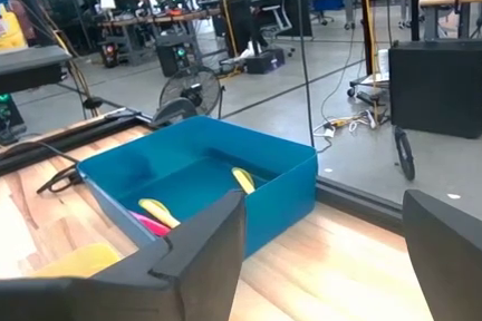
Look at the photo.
**How far must the end effector move forward until its tips are level with the yellow marker @ <153, 206>? Round it.**
About 0.28 metres along the axis.

**In the picture from the camera on the wrist, what's the up/down difference between the yellow marker @ <153, 206> and the gripper's direction line? Round it.**
0.16 metres down.

**How far must the arm move sideways so the gripper is aligned with the yellow marker @ <153, 206>? Round it.**
Roughly 0.17 metres left.

